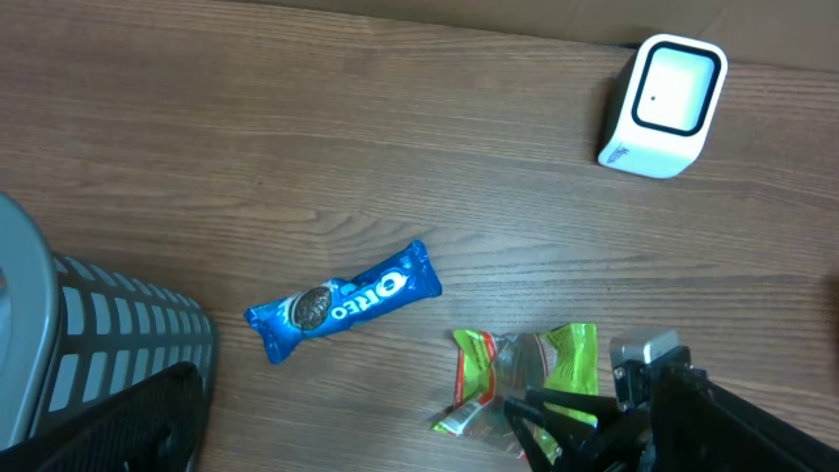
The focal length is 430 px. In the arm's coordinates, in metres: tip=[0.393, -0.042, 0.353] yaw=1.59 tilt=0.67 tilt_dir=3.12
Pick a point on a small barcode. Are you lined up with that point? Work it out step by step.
Small barcode: pixel (455, 421)
Going straight down, the gripper lands at: (408, 343)
Offset right in the image ≈ 0.045 m
Offset up in the image ≈ -0.070 m
Image right, in the arm's axes = (cos(yaw), sin(yaw)) = (cos(1.59), sin(1.59)) = (-0.019, 1.000)
Image up, in the arm's axes = (-sin(yaw), cos(yaw)) = (-1.000, -0.019)
Move = offset right × image right + offset up × image up = 0.045 × (-0.019, 1.000) + (-0.070) × (-1.000, -0.019) = (0.069, 0.046) m
New position = tip + move = (0.393, -0.042) + (0.069, 0.046) = (0.462, 0.004) m
Distance to move = √(0.069² + 0.046²) = 0.083 m
Lined up (within 0.02 m)? 0.083 ≥ 0.02, so no
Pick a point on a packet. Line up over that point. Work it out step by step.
Packet: pixel (507, 362)
Going straight down, the gripper lands at: (408, 343)
Offset right in the image ≈ 0.096 m
Offset up in the image ≈ -0.016 m
Image right, in the arm's axes = (cos(yaw), sin(yaw)) = (cos(1.59), sin(1.59)) = (-0.019, 1.000)
Image up, in the arm's axes = (-sin(yaw), cos(yaw)) = (-1.000, -0.019)
Move = offset right × image right + offset up × image up = 0.096 × (-0.019, 1.000) + (-0.016) × (-1.000, -0.019) = (0.014, 0.096) m
New position = tip + move = (0.393, -0.042) + (0.014, 0.096) = (0.407, 0.054) m
Distance to move = √(0.014² + 0.096²) = 0.097 m
Lined up already (within 0.02 m)? 0.097 ≥ 0.02, so no
